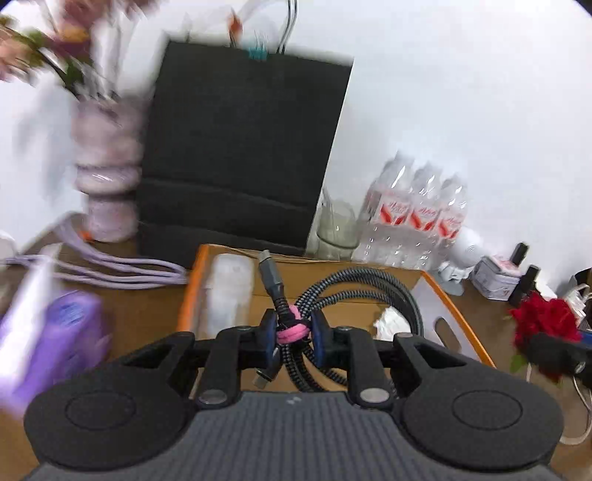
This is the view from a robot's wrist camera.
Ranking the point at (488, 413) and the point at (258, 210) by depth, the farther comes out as the point at (258, 210).
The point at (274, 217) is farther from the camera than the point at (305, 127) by 54 mm.
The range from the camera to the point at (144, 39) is 313 mm.
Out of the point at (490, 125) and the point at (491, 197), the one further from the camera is the point at (491, 197).
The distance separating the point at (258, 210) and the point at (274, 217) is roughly 23 mm.
